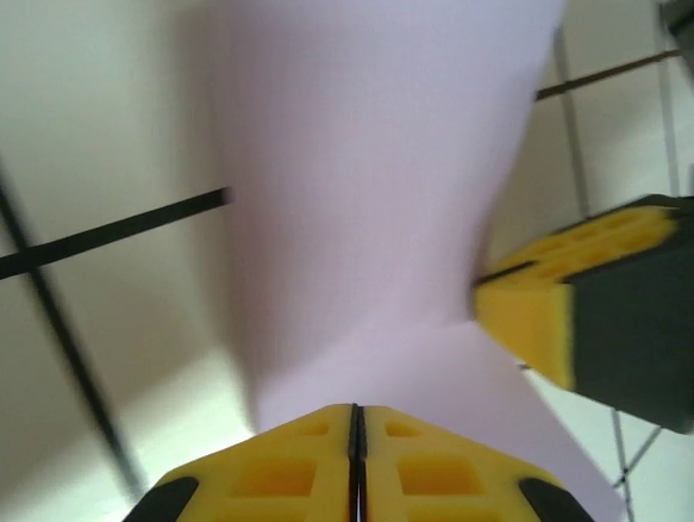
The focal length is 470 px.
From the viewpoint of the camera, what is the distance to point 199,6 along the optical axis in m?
0.107

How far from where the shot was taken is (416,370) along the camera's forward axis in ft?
0.501

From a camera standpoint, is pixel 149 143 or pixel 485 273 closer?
pixel 149 143

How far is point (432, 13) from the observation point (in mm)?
148

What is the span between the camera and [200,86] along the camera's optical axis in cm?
10.8

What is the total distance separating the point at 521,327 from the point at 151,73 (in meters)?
0.123

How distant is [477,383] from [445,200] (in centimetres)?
6.8

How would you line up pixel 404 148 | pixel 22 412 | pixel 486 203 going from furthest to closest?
pixel 486 203
pixel 404 148
pixel 22 412

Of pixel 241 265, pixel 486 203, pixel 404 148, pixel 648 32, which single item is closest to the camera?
pixel 241 265

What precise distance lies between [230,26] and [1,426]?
0.320 feet

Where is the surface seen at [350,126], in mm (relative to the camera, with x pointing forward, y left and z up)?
(132, -1, 38)

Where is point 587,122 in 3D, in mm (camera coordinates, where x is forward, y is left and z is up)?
(207, -107, 62)

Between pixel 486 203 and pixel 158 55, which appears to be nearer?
pixel 158 55

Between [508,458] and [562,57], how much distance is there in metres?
0.181

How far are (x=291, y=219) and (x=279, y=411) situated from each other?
5.1cm

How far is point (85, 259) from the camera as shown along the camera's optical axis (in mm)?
97

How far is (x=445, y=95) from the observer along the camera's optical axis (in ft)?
0.504

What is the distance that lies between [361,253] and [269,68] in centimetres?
5.5

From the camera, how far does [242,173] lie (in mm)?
115

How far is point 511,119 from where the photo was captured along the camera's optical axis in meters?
0.175

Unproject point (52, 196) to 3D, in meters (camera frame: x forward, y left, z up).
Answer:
(0.093, 0.058, 0.013)

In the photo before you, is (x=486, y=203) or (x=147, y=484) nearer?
(x=147, y=484)

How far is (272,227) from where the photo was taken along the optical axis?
12.0cm
